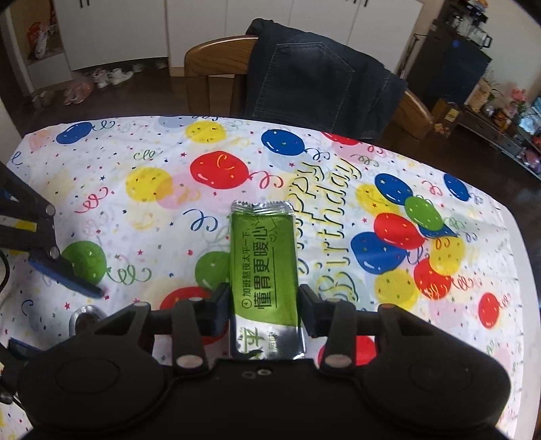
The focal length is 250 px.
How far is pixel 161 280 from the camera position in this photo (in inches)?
6.66

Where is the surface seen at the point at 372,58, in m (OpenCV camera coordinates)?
(0.185, -0.300, 0.334)

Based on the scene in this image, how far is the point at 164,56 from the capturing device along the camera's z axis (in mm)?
1397

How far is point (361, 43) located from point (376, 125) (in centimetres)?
144.7

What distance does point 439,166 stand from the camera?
4.686 ft

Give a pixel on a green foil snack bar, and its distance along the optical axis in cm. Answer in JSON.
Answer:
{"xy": [264, 267], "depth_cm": 14.5}

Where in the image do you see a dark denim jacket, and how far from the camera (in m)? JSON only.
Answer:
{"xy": [314, 84], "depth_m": 0.370}

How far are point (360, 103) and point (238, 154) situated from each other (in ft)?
0.887

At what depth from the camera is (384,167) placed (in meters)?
0.255

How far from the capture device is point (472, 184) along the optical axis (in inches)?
55.96

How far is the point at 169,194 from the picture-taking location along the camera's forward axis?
204 mm

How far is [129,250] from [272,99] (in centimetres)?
34.7

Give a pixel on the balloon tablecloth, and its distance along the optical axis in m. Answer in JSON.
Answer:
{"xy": [168, 189], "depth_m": 0.206}

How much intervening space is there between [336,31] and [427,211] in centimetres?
163.3

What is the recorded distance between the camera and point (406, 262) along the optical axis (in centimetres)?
19.8

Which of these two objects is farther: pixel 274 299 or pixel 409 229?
pixel 409 229

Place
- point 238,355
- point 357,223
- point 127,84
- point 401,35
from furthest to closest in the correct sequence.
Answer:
point 127,84 > point 401,35 > point 357,223 > point 238,355

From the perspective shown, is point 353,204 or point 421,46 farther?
point 421,46

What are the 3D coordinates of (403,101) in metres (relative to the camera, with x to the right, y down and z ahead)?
(0.237, -0.223, 0.346)

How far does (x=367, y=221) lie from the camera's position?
8.44 inches

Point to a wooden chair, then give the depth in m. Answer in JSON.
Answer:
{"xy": [216, 70], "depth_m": 0.378}
